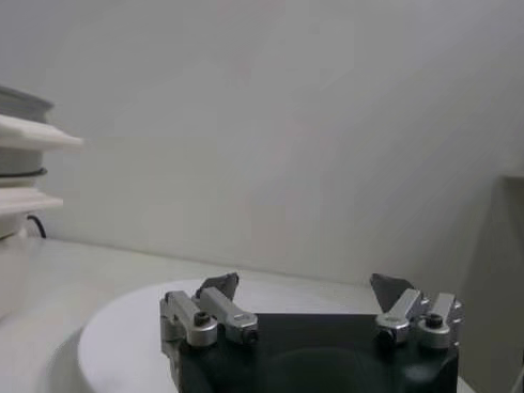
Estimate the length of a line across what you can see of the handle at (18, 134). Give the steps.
Physical size ≈ 2.4 cm
Edge pixels: (16, 148), (21, 118)
Size in the image = √((21 - 16)² + (148 - 118)²) = 30 px
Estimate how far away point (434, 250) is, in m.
0.733
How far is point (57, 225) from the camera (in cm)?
62.2
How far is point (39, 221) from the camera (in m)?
0.619
